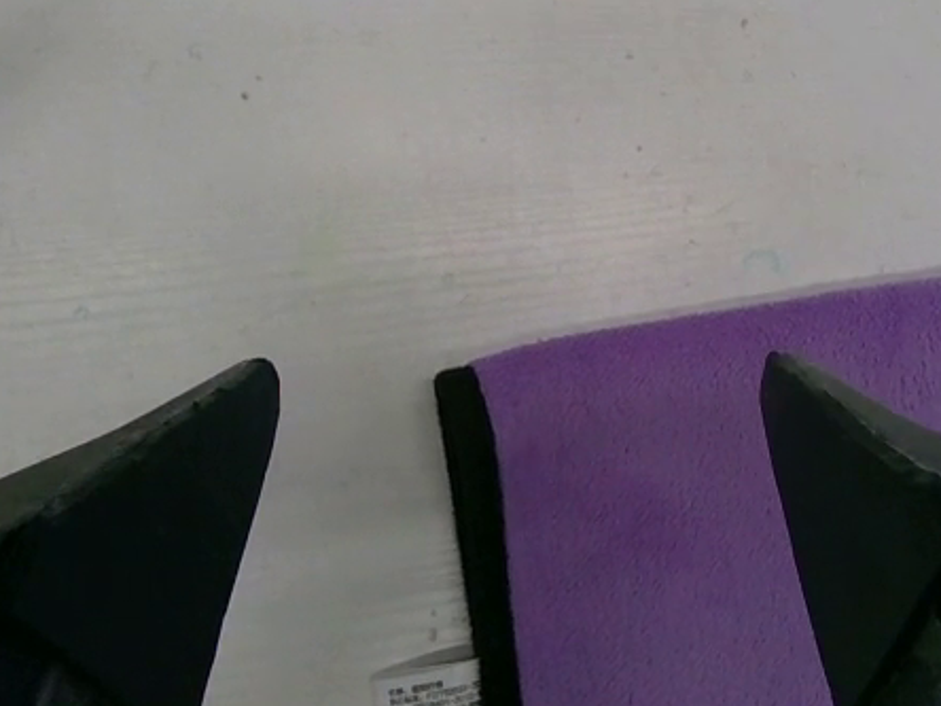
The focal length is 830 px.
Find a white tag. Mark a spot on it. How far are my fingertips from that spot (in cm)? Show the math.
Where the fingertips would meet: at (521, 370), depth ≈ 14.8 cm
White tag: at (429, 694), depth ≈ 22.3 cm
Forward = object depth - fingertip depth = 22.3 - 14.8 = 7.5 cm
Right of the fingertips ≈ -2.9 cm
Down from the fingertips ≈ 10.1 cm
Straight-line distance = sqrt(forward^2 + right^2 + down^2) = sqrt(7.5^2 + (-2.9)^2 + 10.1^2) = 12.9 cm
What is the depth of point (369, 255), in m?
0.238
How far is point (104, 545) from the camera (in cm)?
8.9
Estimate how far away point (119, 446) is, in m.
0.101
